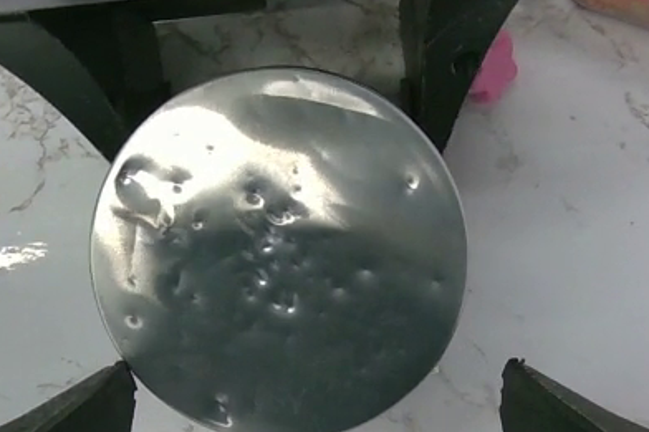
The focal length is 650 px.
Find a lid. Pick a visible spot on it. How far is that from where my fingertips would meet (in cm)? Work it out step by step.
Where the fingertips would meet: pixel (314, 391), depth: about 14.9 cm
Lid: pixel (277, 250), depth: about 14.1 cm
Forward = object depth - fingertip depth = 14.1 - 14.9 = -0.8 cm
Right of the fingertips: about -0.8 cm
Down from the fingertips: about -3.2 cm
Straight-line distance = sqrt(forward^2 + right^2 + down^2) = sqrt((-0.8)^2 + (-0.8)^2 + (-3.2)^2) = 3.4 cm
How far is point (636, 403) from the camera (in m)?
0.252
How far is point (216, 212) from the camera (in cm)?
14.1
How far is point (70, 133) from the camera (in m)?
0.237
